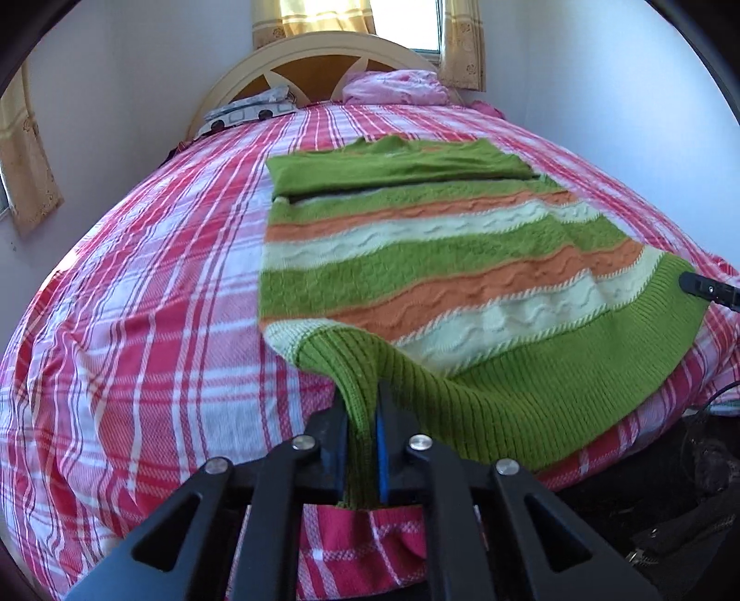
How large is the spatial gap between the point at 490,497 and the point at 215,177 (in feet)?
2.023

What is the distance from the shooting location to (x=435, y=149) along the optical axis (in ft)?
1.493

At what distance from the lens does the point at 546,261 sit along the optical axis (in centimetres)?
20.0

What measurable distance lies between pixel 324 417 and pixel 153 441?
0.486 feet

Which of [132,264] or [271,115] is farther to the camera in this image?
[271,115]

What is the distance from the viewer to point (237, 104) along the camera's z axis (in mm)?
1144

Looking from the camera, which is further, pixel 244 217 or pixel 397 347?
pixel 244 217

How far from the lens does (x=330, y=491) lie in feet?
0.198

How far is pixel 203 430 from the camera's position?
145mm

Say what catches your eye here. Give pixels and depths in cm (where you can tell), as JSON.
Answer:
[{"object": "headboard", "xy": [324, 60]}, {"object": "sweater", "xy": [416, 259], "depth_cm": 21.0}]

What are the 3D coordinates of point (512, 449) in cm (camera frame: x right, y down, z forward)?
(7.6, 6.7, 11.6)

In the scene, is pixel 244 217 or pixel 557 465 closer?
pixel 557 465

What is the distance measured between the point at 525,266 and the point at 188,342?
265 mm

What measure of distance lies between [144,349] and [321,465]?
0.197 meters

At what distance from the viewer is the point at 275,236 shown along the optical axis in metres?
0.247

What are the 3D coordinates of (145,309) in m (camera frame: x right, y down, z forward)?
(-0.202, -0.006, 0.209)

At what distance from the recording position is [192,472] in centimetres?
13.2

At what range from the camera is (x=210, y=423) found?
5.78 inches
